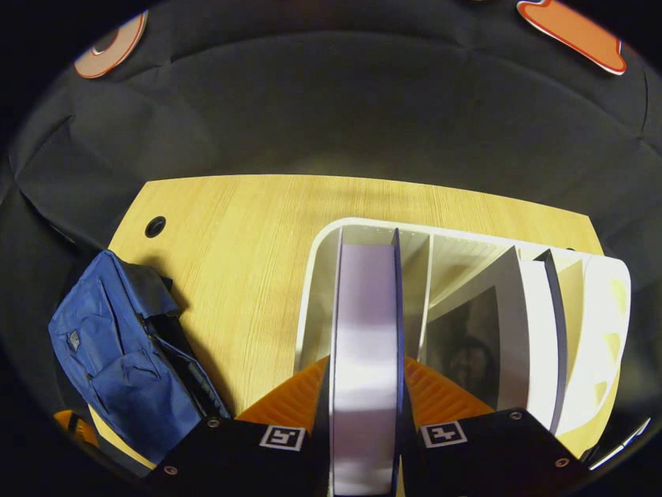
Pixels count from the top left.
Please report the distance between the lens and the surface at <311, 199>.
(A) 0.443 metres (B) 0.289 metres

(A) 0.443 metres

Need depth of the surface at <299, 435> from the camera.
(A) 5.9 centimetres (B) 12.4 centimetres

(A) 5.9 centimetres

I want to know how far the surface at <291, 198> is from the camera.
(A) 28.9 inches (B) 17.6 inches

(B) 17.6 inches

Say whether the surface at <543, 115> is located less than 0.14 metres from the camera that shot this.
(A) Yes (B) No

(B) No

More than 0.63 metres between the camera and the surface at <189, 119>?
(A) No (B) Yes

(A) No

